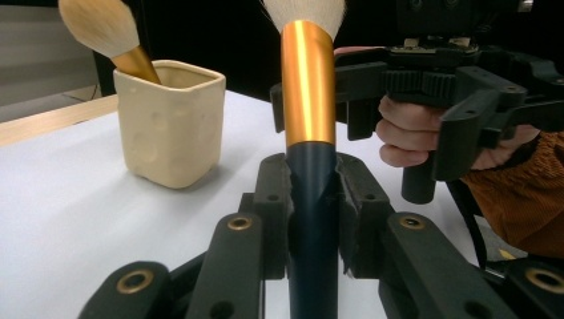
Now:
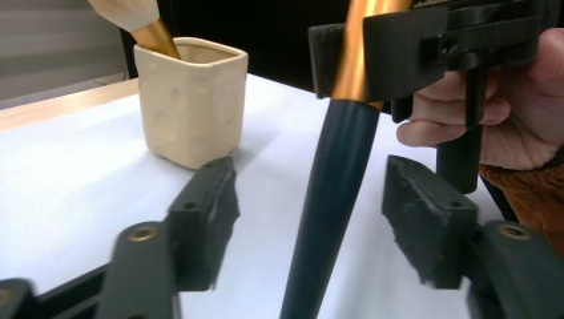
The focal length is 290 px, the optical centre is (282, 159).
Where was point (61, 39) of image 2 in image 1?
[27, 51]
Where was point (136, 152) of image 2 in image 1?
[115, 172]
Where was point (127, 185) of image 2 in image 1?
[107, 207]
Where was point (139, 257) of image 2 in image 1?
on the gripper
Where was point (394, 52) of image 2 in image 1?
moved
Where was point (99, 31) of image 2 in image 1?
[68, 43]
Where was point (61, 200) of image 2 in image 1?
[39, 225]
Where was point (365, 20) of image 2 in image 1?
moved
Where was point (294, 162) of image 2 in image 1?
hidden
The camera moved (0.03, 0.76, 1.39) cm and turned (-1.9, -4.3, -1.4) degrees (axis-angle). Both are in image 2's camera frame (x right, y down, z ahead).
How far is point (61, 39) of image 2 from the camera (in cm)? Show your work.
Same point in image 1: (27, 51)
Lens distortion: small
Corrected for the turn = (27, 51) rotated by (1.9, 4.3, 1.4) degrees = (63, 41)
Disparity in x = 63 − 61 = 2 px, too small to triangulate
Depth ≈ 124.9 cm
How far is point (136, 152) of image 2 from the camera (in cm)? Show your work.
Same point in image 1: (115, 172)
Lens distortion: small
Corrected for the turn = (115, 172) rotated by (1.9, 4.3, 1.4) degrees = (143, 158)
Disparity in x = 143 − 136 = 7 px, too small to triangulate
Depth ≈ 30.0 cm
